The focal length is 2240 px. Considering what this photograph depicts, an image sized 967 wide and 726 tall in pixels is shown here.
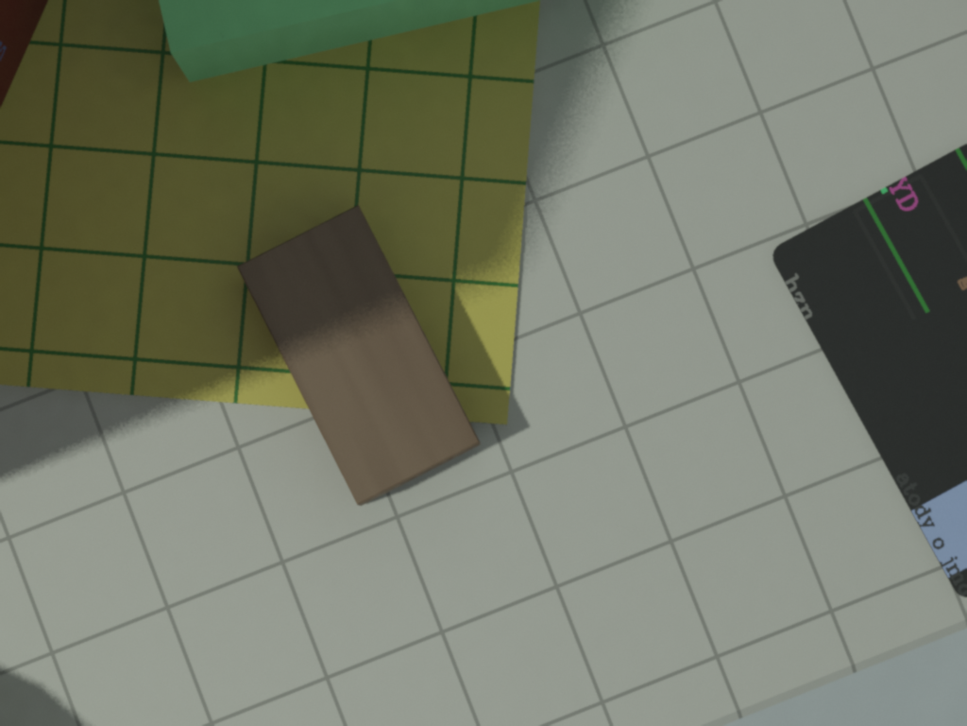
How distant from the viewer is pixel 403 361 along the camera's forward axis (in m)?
0.47

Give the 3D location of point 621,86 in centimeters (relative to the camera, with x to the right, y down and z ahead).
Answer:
(3.0, -6.0, 48.7)

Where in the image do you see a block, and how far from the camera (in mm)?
(358, 355), 466 mm

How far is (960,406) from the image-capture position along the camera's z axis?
1.577 ft

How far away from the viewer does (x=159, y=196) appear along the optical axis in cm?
48.4

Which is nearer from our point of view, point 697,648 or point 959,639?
point 697,648

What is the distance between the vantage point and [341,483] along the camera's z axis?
1.575 feet

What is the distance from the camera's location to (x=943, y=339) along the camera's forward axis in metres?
0.48

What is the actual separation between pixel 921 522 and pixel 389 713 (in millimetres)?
121

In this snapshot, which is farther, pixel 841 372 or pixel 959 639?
pixel 959 639

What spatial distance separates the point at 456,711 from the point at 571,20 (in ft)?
0.50

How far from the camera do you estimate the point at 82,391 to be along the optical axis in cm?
48.2

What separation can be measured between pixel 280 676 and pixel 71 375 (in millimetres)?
79

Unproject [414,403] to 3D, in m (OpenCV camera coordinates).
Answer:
(-0.014, 0.008, 0.466)

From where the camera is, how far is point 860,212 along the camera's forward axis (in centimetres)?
48.4

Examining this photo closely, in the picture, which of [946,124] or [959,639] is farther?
[959,639]

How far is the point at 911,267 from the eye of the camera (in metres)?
0.48

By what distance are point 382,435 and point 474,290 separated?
40 millimetres
